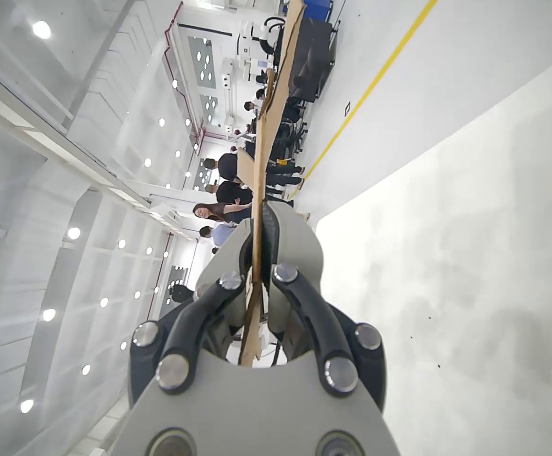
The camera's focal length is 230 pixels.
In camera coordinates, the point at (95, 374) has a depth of 4.36 metres.
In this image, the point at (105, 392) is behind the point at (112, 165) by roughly 0.66 metres.
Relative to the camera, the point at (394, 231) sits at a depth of 0.35 metres.
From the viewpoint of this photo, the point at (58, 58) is 2.69 metres away.
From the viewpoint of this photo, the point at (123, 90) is 3.75 metres away.
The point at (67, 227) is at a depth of 3.70 metres.
